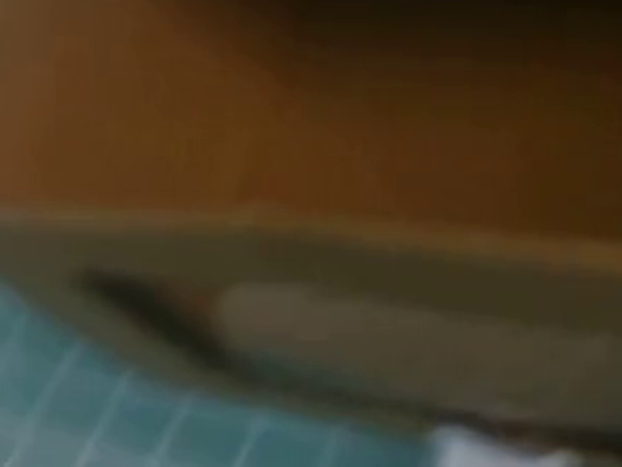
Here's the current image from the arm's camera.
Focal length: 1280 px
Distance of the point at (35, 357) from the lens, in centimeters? The depth is 71.6 centimeters.
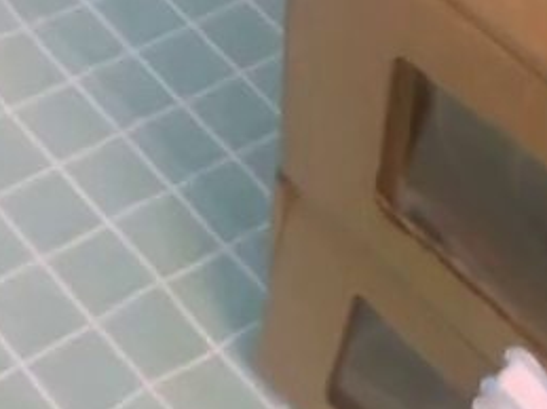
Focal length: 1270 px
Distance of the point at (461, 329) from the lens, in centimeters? The depth is 45.5 centimeters.
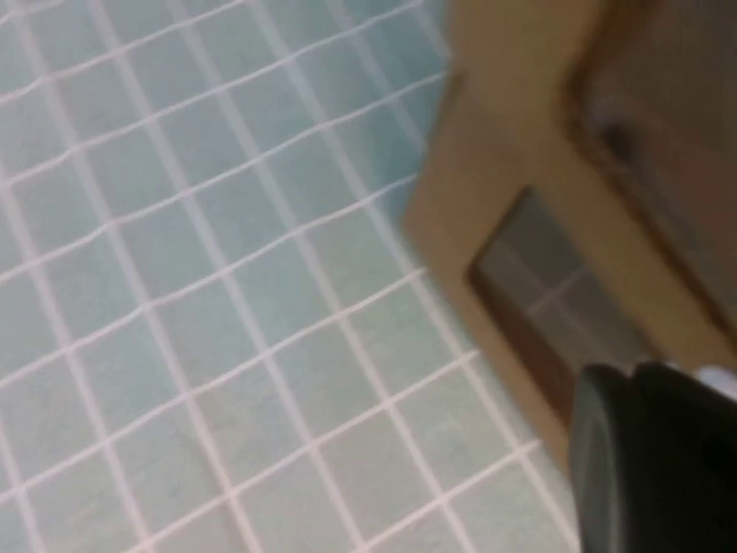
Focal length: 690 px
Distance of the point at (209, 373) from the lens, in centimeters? The depth is 33.2 centimeters.
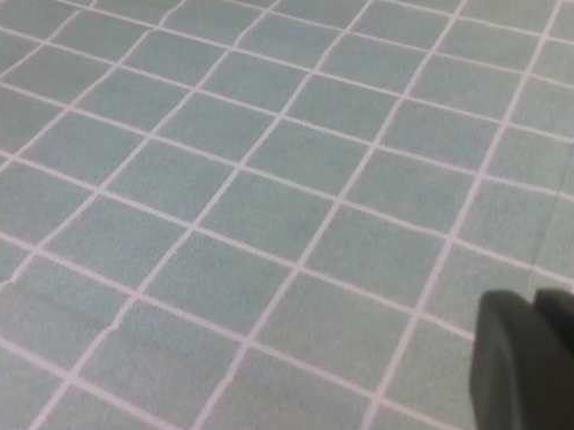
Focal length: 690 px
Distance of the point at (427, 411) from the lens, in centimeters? The depth is 22.8 centimeters.
